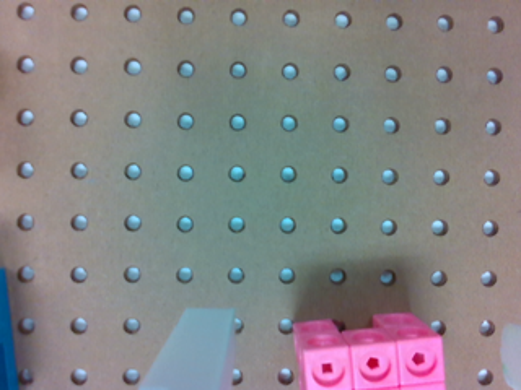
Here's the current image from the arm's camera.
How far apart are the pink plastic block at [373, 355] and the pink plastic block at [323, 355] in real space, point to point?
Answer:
2.1 centimetres
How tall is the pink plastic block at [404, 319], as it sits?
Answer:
1.8 centimetres
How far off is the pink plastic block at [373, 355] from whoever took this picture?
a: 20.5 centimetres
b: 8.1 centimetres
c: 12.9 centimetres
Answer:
a
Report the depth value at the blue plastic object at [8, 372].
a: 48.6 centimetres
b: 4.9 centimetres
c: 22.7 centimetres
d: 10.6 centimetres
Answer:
c
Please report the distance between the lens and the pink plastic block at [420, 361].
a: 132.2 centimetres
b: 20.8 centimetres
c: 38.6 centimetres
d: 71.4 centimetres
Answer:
b
